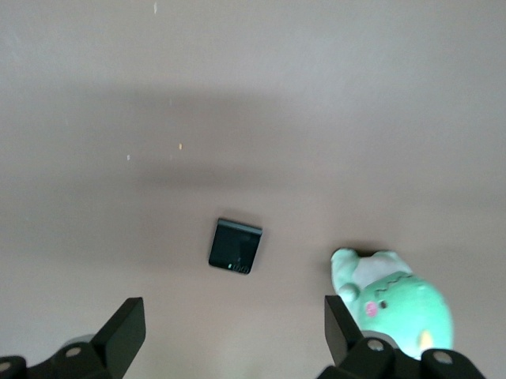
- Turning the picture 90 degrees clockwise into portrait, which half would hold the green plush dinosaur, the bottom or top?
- bottom
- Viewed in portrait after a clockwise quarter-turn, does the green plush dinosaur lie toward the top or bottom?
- bottom
